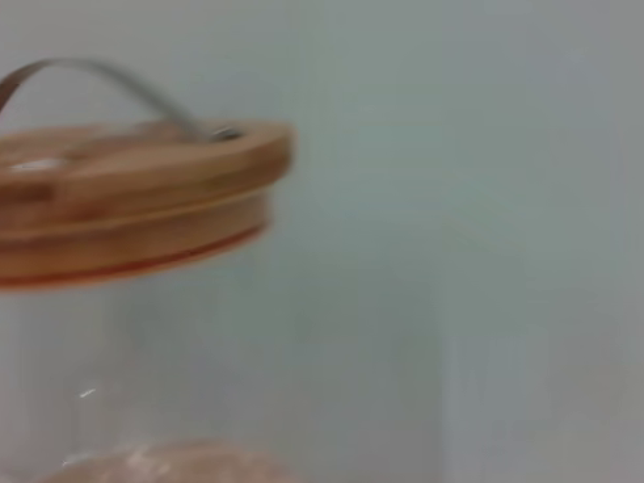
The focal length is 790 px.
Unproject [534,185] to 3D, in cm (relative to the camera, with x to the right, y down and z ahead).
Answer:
(9.3, -2.5, 34.5)

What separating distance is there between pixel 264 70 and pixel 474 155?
0.118 m

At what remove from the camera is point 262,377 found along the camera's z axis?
47.0cm

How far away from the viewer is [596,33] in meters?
0.306

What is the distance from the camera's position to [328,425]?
456 millimetres

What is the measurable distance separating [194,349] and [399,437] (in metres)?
0.138

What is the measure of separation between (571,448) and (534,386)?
3.5 centimetres

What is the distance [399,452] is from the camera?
43.6 cm

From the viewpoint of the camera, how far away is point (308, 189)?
0.411 metres

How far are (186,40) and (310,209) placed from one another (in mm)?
111

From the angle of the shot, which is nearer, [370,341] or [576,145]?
[576,145]

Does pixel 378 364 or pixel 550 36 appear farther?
pixel 378 364

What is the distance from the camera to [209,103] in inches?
17.01

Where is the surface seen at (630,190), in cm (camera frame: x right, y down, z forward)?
(12.7, -2.1, 32.3)

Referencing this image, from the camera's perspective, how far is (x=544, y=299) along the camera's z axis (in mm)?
364

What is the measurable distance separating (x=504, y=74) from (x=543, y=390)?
15.4cm

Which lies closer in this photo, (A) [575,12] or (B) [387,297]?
(A) [575,12]

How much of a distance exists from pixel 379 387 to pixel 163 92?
203 mm

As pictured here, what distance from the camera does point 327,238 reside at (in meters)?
0.417

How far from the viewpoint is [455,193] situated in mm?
367

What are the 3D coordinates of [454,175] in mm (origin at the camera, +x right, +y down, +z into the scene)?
(61, -31, 364)
